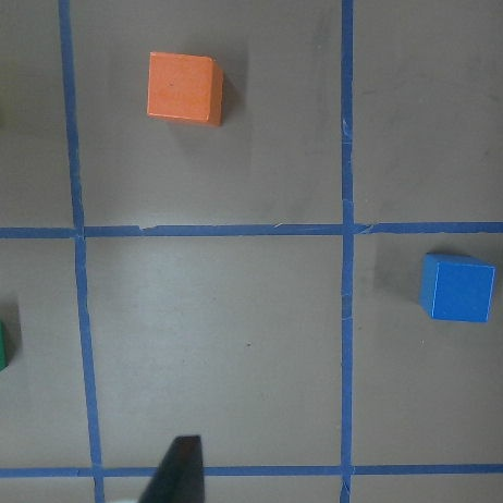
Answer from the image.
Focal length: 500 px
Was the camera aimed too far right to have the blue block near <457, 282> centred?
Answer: No.
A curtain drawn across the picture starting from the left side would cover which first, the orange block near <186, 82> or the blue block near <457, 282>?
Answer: The orange block.
